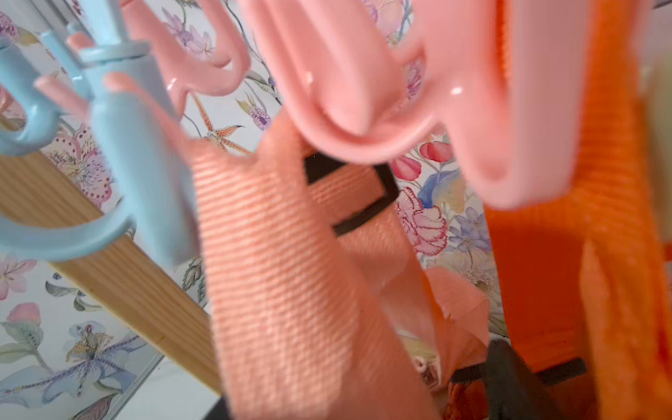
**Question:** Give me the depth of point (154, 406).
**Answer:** 64.1 cm.

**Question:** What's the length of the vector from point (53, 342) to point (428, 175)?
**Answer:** 62.7 cm.

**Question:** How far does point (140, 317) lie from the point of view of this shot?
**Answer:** 35.8 cm.

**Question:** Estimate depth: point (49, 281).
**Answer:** 62.5 cm.

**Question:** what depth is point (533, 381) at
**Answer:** 7.7 cm.

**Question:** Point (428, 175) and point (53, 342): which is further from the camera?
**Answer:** Point (53, 342).

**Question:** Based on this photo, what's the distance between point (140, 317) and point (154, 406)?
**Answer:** 35.6 cm.

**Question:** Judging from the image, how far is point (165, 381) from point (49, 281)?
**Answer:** 22.5 cm.

